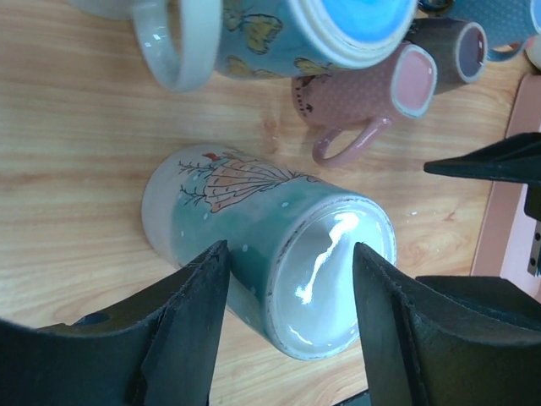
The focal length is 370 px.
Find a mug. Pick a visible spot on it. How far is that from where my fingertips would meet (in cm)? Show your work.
Where the fingertips would meet: at (290, 249), depth ≈ 14.9 cm
Mug: at (291, 222), depth ≈ 13.7 cm
Forward = object depth - fingertip depth = 13.7 - 14.9 = -1.2 cm
Right of the fingertips ≈ 0.0 cm
Down from the fingertips ≈ -1.2 cm
Straight-line distance = √(forward² + right² + down²) = √((-1.2)² + 0.0² + (-1.2)²) = 1.7 cm
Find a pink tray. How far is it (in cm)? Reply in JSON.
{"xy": [502, 254], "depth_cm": 48.7}
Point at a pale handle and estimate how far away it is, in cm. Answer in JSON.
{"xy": [380, 123], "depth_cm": 24.2}
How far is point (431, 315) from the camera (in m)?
0.079
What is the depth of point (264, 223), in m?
0.144
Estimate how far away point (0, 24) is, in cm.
17.7
